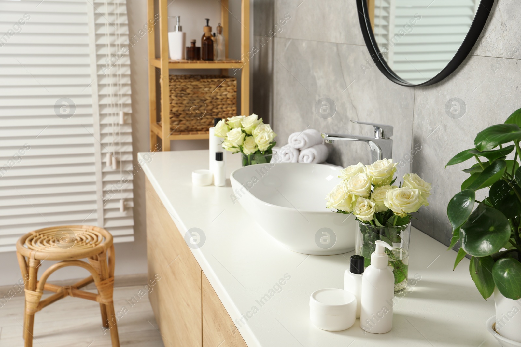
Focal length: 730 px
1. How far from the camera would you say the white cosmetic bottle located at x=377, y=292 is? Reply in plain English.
Looks like 1.49 m.
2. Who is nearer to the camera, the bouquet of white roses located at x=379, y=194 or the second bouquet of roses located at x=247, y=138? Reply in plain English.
The bouquet of white roses is the nearer one.
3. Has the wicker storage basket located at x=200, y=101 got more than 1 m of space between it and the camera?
yes
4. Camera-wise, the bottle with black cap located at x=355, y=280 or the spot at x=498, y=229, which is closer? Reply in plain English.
It looks like the spot at x=498, y=229 is nearer.
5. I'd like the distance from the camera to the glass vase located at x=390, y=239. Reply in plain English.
Approximately 1.64 m.
